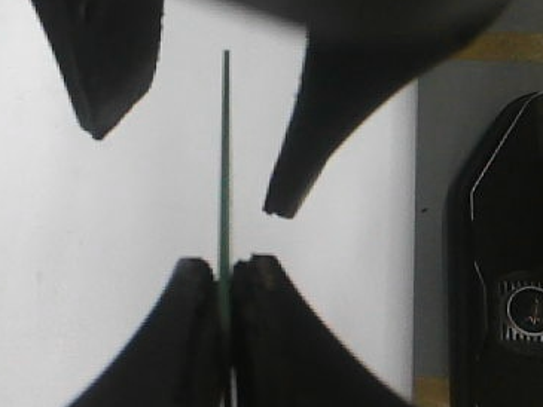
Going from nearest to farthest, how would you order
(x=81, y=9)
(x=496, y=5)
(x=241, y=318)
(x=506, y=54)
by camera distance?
(x=496, y=5) < (x=241, y=318) < (x=81, y=9) < (x=506, y=54)

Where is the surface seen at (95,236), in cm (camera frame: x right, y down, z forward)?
(-6.3, 1.2, 26.1)

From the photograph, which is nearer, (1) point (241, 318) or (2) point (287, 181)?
(1) point (241, 318)

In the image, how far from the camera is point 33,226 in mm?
265

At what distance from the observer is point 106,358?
0.831ft

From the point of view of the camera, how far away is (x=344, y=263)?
248 mm

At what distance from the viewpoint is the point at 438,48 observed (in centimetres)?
9.0

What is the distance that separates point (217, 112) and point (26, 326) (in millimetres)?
102

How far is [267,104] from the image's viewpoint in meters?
0.262

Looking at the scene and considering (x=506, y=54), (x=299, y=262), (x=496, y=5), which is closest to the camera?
(x=496, y=5)

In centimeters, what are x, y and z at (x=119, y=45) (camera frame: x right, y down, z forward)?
(-3.0, -3.1, 14.1)

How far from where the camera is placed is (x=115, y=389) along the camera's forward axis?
8.1cm

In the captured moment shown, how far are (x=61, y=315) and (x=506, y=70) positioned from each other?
87.5cm

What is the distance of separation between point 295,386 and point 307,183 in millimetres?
55

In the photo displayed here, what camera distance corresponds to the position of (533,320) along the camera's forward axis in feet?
2.692

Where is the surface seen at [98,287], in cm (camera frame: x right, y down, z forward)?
(-6.1, 3.0, 25.8)

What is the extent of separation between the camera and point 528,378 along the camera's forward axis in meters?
0.814

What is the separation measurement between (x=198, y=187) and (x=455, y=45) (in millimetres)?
183

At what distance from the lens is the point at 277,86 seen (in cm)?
26.3

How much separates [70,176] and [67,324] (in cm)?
5.4

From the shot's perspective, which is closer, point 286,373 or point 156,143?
point 286,373

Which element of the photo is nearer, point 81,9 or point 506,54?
point 81,9

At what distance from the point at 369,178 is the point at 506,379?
644mm
